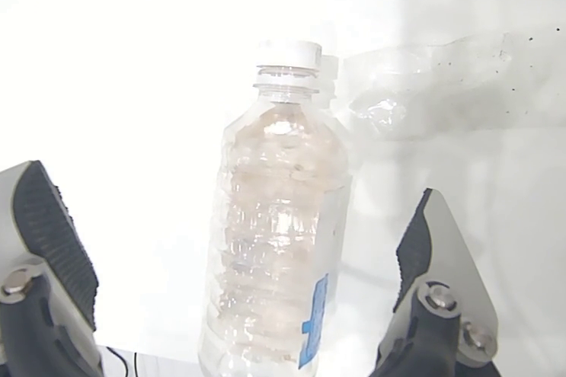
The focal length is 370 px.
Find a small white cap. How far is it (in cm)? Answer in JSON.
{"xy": [288, 52], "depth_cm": 18.5}
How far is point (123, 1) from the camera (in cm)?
22.3
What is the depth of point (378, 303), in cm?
21.1
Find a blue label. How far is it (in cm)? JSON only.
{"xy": [318, 295], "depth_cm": 20.8}
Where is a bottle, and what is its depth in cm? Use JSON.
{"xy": [281, 197], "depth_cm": 20.6}
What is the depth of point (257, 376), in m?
0.213
